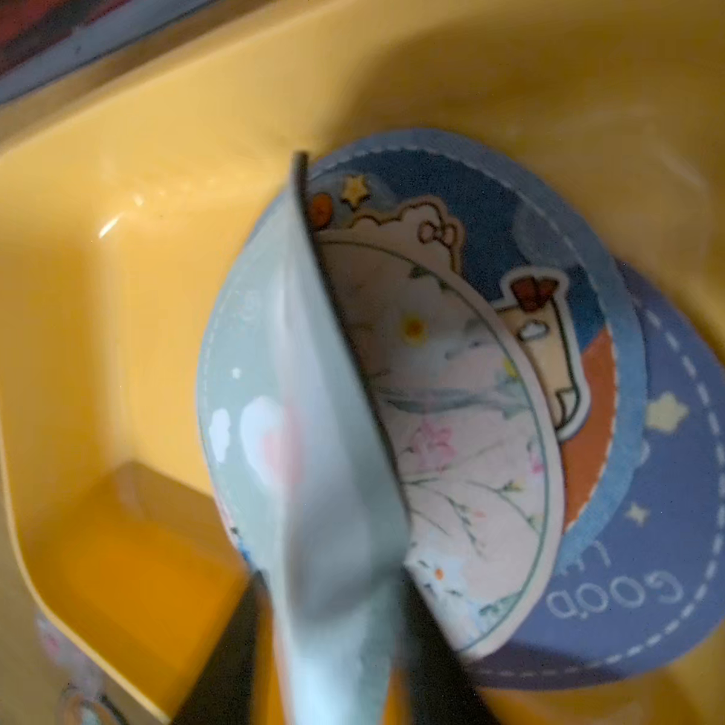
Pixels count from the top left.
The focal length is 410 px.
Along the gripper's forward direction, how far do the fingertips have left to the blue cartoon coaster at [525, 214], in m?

0.080 m

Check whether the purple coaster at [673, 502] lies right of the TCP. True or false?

true

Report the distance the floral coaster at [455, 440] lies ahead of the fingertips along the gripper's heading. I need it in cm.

6.1 cm

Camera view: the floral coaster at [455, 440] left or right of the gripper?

right

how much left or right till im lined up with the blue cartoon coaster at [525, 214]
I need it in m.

right: 0.069 m

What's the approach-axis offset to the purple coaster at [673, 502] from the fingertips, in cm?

3.2 cm

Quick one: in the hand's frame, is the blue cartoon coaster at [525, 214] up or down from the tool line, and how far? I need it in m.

up: 0.068 m

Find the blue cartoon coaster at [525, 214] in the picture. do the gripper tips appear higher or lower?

lower

